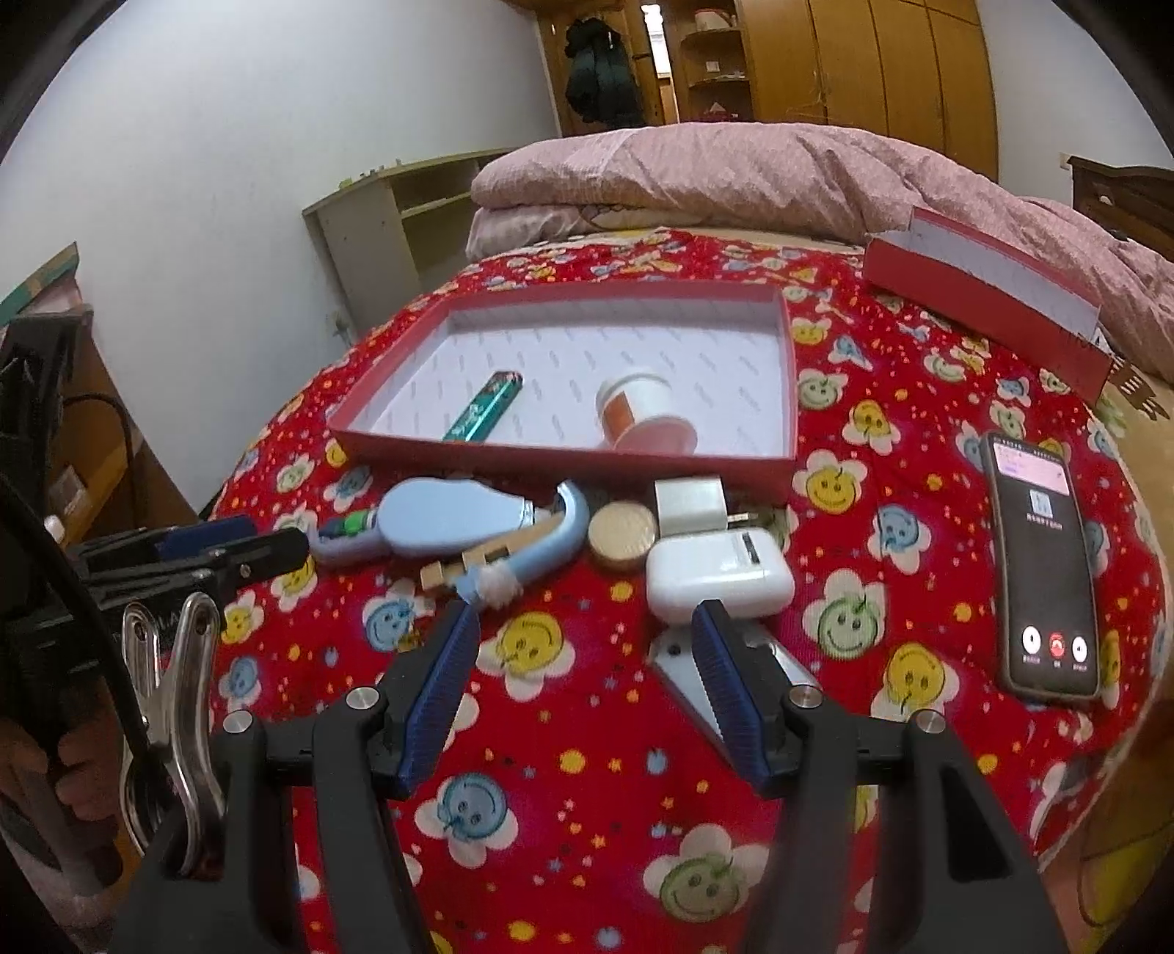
Tell me how wide the white container at (x=637, y=412) is.

0.036 m

Which object has the greater depth, the red smiley-print blanket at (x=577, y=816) or the white container at (x=637, y=412)?

the white container

